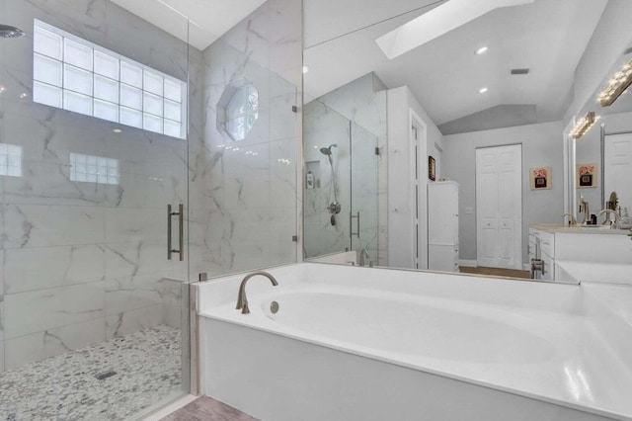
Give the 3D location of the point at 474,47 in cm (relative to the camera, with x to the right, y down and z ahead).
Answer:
(92, -94, 178)

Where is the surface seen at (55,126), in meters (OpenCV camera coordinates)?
(-1.81, -0.59, 2.14)

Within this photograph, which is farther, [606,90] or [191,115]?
[191,115]

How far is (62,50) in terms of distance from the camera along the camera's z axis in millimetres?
2160

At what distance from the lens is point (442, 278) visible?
1910 mm

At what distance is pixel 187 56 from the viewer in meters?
2.47

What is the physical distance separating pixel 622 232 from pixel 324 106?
6.60 feet

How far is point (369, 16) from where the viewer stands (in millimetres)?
2229

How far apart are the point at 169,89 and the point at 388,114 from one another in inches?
73.3

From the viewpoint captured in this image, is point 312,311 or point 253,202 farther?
point 253,202

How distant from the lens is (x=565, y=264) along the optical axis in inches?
62.4

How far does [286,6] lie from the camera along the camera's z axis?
264 cm

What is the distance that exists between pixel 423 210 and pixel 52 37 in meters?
2.78

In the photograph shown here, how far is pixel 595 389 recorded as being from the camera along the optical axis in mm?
862

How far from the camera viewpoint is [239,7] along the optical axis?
2707mm

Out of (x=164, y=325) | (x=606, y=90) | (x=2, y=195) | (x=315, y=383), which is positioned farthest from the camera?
(x=164, y=325)

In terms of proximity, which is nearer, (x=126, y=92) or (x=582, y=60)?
(x=582, y=60)

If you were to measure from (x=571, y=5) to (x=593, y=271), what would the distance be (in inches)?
51.8

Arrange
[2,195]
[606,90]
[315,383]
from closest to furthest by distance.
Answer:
[315,383]
[606,90]
[2,195]

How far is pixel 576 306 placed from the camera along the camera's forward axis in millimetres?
1533

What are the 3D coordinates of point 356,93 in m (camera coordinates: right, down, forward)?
(0.31, -0.90, 2.35)

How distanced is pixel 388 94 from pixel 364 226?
96 cm

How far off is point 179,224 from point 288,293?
90 centimetres
